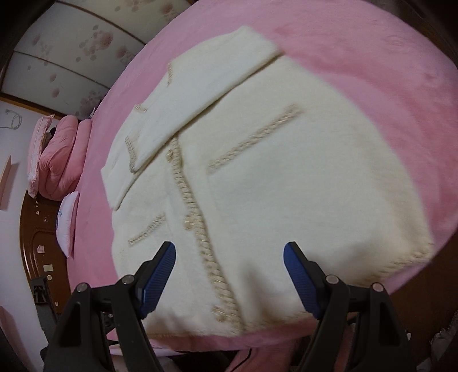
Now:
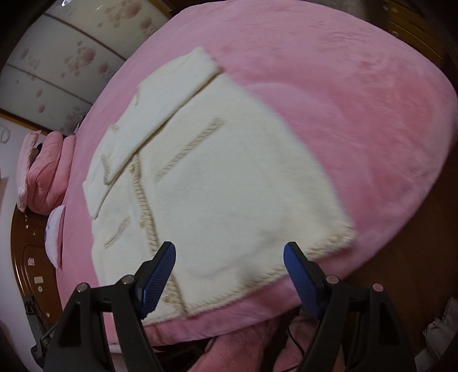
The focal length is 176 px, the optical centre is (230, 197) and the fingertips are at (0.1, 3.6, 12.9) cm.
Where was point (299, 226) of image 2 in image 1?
[387, 239]
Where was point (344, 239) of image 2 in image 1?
[427, 255]
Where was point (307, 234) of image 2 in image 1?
[392, 248]
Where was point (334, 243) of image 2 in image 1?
[417, 258]
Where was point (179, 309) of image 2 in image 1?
[238, 328]
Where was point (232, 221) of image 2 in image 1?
[319, 232]
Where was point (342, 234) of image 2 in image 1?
[425, 250]
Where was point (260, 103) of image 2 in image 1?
[342, 96]
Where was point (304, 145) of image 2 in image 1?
[392, 153]
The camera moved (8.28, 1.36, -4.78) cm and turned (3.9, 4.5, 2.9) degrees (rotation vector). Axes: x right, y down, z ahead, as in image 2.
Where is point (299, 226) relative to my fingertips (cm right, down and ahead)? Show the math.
Match in image 1: (387, 239)
Lens distortion: too large to triangulate
Depth ~ 18.4 cm
Right of the camera ~ 7.8 cm
Down from the camera ~ 3.3 cm
From the fingertips = (right, down, depth) - fingertips = (7.8, 3.3, 18.4) - (0.1, 3.6, 12.9) = (7.7, -0.3, 5.5) cm
Would the fingertips close on that exact spot? no
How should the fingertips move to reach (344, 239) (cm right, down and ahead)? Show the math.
Match in image 1: (427, 255)
Lens distortion: too large to triangulate
Depth ~ 14.4 cm
Right of the camera ~ 11.4 cm
Down from the camera ~ 4.3 cm
From the fingertips = (right, down, depth) - fingertips = (11.4, 4.3, 14.4) - (0.1, 3.6, 12.9) = (11.3, 0.7, 1.5) cm
Would the fingertips close on that exact spot? no
